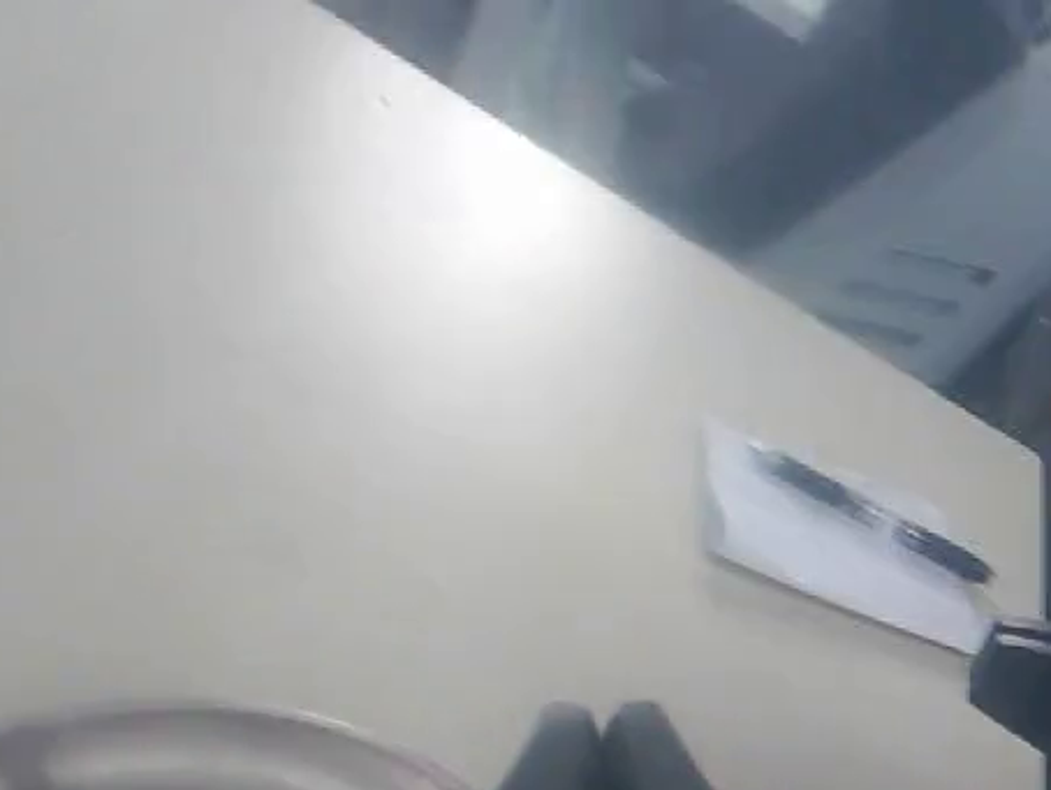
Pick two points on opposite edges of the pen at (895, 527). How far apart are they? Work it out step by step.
Real span ≈ 13.7 cm
Edges: (755, 453), (989, 576)
Span in pixels = sqrt((989 - 755)^2 + (576 - 453)^2) = 264 px
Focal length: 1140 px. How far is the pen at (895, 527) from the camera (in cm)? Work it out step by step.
Depth = focal length * real span / span in pixels = 1140 * 13.7 / 264 = 59.2 cm
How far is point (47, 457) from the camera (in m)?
0.41
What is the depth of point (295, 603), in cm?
41.0
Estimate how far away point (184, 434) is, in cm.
44.3
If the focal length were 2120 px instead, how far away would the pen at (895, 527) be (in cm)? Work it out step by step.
Depth = focal length * real span / span in pixels = 2120 * 13.7 / 264 = 110.0 cm
